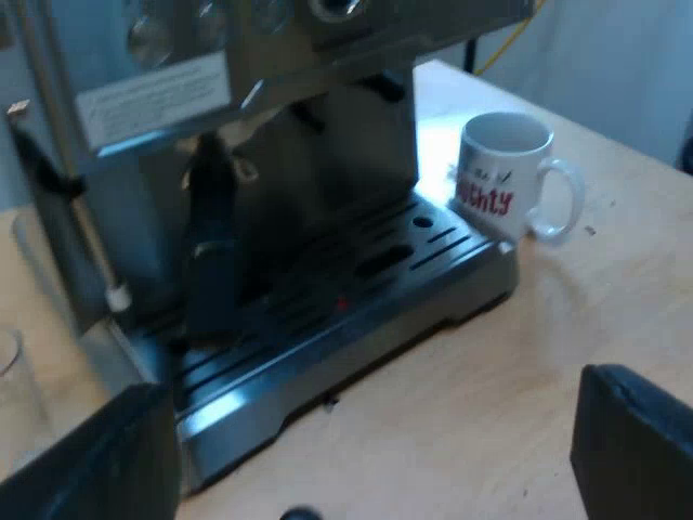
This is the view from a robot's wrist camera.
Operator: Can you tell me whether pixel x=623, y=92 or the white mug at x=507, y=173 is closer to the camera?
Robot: The white mug at x=507, y=173 is the nearer one.
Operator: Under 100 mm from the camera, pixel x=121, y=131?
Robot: no
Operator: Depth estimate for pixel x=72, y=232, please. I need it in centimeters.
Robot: 42.2 cm from the camera.
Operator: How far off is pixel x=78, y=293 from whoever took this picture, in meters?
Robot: 0.451 m or so.
